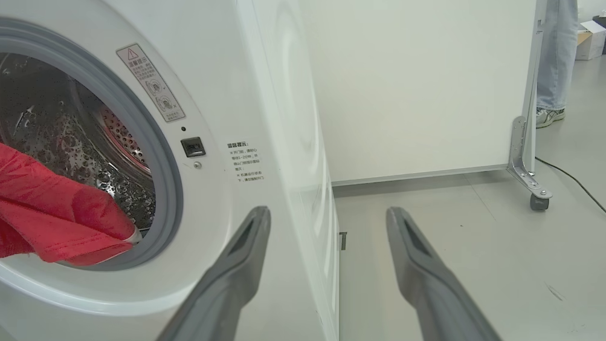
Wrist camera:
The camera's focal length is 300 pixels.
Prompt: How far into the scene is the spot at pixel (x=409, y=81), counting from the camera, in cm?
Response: 79.9 cm

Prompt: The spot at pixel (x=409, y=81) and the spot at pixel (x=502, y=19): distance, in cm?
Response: 25.3 cm

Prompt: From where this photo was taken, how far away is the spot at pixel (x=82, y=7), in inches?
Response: 10.3 in

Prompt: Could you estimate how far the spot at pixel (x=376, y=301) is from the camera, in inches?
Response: 24.3 in

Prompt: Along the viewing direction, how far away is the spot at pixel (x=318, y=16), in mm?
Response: 750 mm

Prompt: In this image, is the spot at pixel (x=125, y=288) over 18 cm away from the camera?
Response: yep

